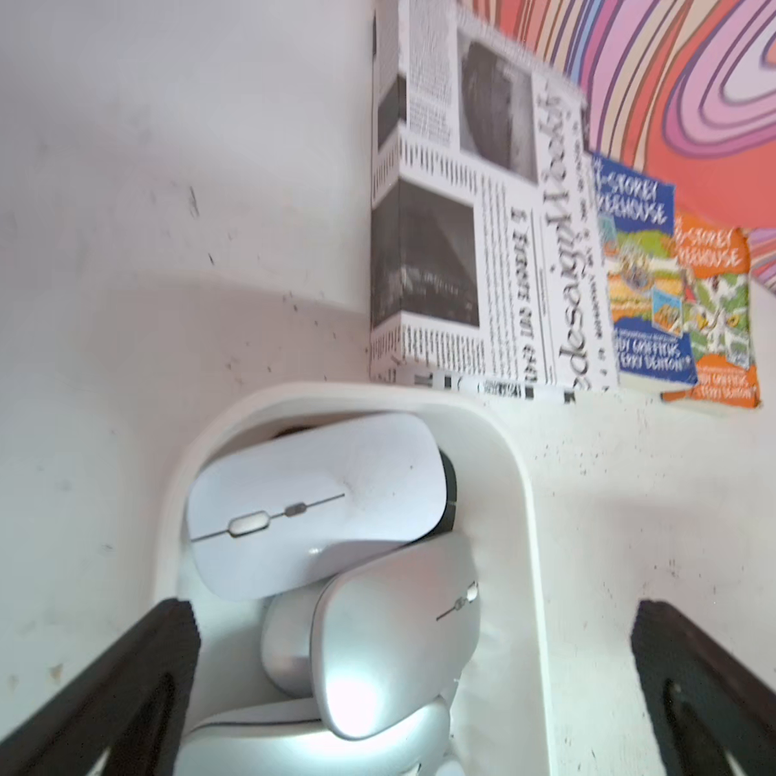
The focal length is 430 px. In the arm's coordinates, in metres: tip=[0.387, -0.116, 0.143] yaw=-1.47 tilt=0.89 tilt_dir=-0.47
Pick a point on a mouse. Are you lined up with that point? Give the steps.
Mouse: pixel (395, 623)
Where the gripper would land if lowered straight down: (289, 564)
Error right in the image ≈ 0.040 m
Error up in the image ≈ -0.022 m
Image right, in the arm's axes = (cos(yaw), sin(yaw)) = (cos(-1.47), sin(-1.47)) = (0.101, -0.995)
Image up, in the arm's axes = (-sin(yaw), cos(yaw)) = (0.995, 0.101)
Move = error right × image right + error up × image up = 0.040 × (0.101, -0.995) + (-0.022) × (0.995, 0.101) = (-0.018, -0.042) m
Target = tip + move = (0.387, -0.116) + (-0.018, -0.042) = (0.369, -0.158) m
Length of the move = √((-0.018)² + (-0.042)²) = 0.046 m
Lined up (within 0.02 m)? 0.046 ≥ 0.02, so no
